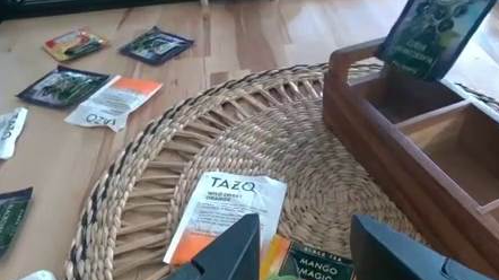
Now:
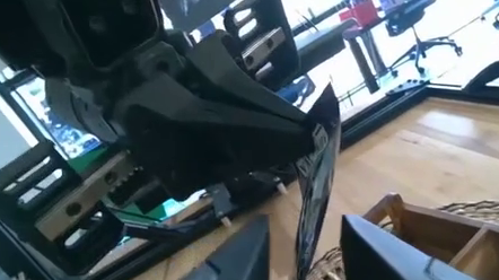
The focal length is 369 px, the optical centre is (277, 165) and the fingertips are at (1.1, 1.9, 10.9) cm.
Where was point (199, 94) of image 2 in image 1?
out of view
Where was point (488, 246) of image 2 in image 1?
[460, 118]
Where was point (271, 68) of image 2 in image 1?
out of view
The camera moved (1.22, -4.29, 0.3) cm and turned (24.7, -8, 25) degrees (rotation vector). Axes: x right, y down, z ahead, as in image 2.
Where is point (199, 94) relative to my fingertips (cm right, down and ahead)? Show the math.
Same point in image 1: out of view, so can't triangulate
Estimated depth ≈ 17.9 cm
Right of the camera = (x − centre x) × depth / focal length = (199 − 277) × 17.9 / 369 = -3.8 cm
Down from the camera = (y − centre y) × depth / focal length = (94 − 165) × 17.9 / 369 = -3.4 cm
Offset = (right, down, depth) − fingertips = (-3.8, -3.4, 17.9) − (1.1, 1.9, 10.9) = (-4.9, -5.3, 7.0) cm
Would closing now pinch that exact spot? no
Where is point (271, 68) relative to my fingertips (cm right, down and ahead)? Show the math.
Same point in image 1: out of view, so can't triangulate
Estimated depth ≈ 24.7 cm
Right of the camera = (x − centre x) × depth / focal length = (271 − 277) × 24.7 / 369 = -0.4 cm
Down from the camera = (y − centre y) × depth / focal length = (68 − 165) × 24.7 / 369 = -6.5 cm
Offset = (right, down, depth) − fingertips = (-0.4, -6.5, 24.7) − (1.1, 1.9, 10.9) = (-1.5, -8.4, 13.8) cm
Would closing now pinch that exact spot? no
